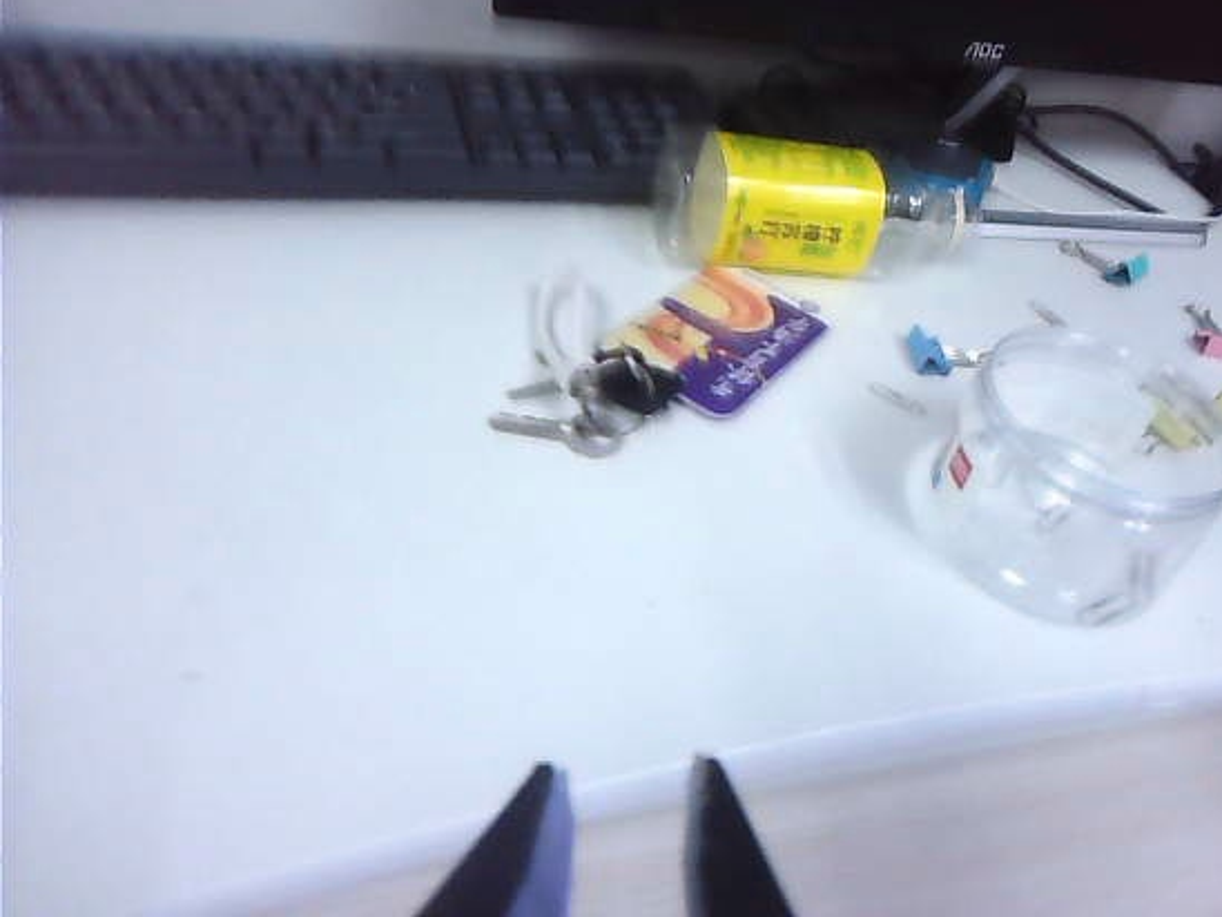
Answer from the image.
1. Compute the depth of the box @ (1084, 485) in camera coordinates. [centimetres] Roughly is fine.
Roughly 35 centimetres.
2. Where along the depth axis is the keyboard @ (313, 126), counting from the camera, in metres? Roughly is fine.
Roughly 0.49 metres.
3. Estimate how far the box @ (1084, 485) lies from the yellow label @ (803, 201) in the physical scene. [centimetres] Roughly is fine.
Roughly 21 centimetres.
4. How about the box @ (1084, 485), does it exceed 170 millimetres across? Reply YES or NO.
NO.
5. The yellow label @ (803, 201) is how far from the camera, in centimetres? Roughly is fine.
Roughly 49 centimetres.
